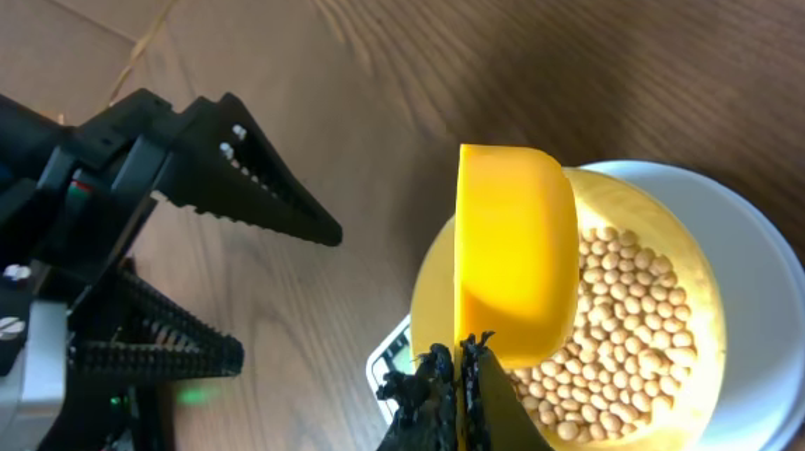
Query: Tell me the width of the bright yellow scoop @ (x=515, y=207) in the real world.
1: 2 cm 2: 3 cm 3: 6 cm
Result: 2
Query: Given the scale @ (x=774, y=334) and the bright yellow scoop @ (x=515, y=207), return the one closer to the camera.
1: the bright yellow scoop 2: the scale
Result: 1
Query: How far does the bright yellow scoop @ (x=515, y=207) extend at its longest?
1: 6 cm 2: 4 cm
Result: 1
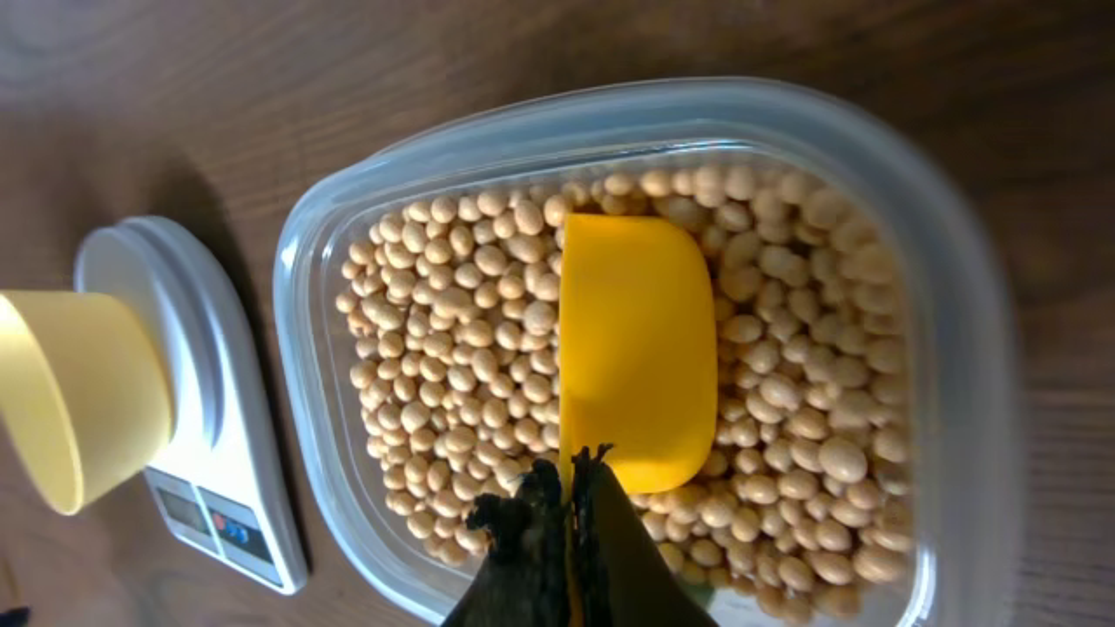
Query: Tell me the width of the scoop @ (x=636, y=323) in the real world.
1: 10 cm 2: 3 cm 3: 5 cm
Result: 2
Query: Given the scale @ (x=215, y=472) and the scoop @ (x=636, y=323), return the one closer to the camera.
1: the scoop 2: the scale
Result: 1
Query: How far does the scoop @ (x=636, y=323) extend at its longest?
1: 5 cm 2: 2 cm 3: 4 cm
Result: 1
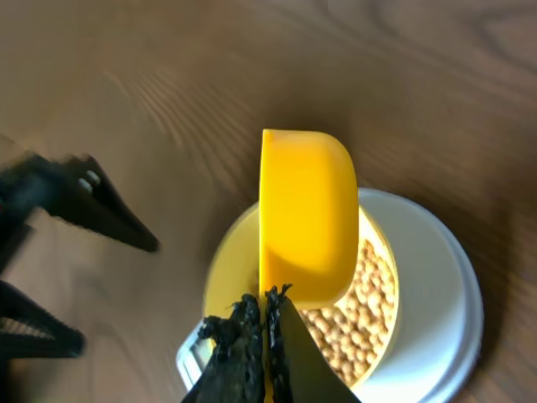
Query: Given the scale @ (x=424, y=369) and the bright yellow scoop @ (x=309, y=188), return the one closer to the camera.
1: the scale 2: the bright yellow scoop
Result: 2
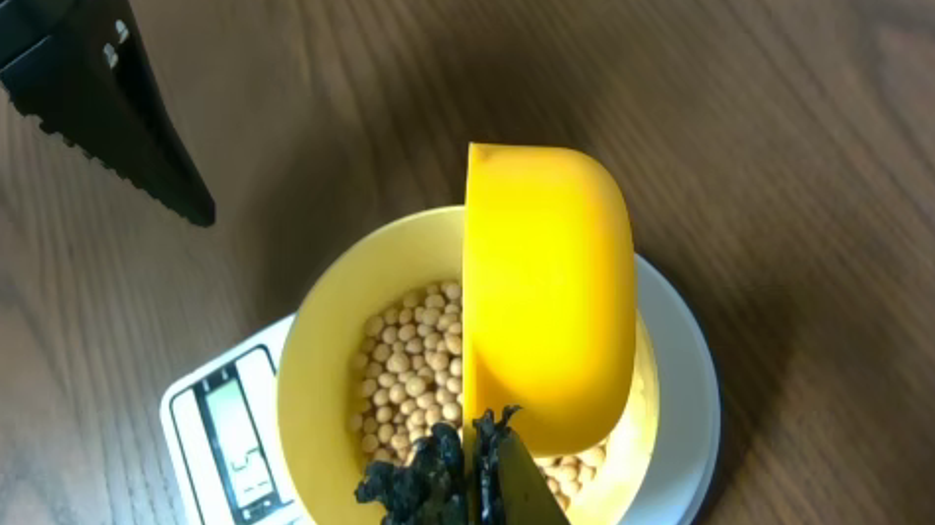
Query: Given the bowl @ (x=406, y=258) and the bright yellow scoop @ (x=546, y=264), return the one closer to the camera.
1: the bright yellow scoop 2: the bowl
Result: 1
